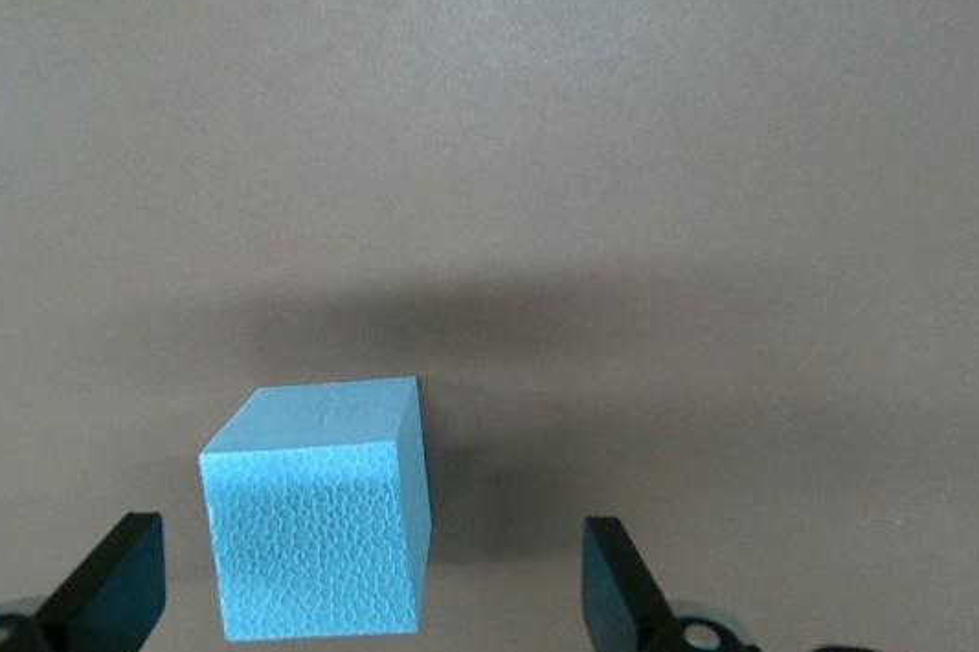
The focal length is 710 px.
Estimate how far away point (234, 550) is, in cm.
18.3
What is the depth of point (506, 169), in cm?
23.3
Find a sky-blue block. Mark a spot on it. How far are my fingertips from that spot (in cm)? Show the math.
Where the fingertips would meet: pixel (376, 530), depth ≈ 16.4 cm
Sky-blue block: pixel (315, 474), depth ≈ 17.9 cm
Forward = object depth − fingertip depth = 17.9 − 16.4 = 1.5 cm
Right of the fingertips ≈ -1.6 cm
Down from the fingertips ≈ -0.9 cm
Distance = √(forward² + right² + down²) = √(1.5² + (-1.6)² + (-0.9)²) = 2.4 cm
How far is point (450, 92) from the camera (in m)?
0.23
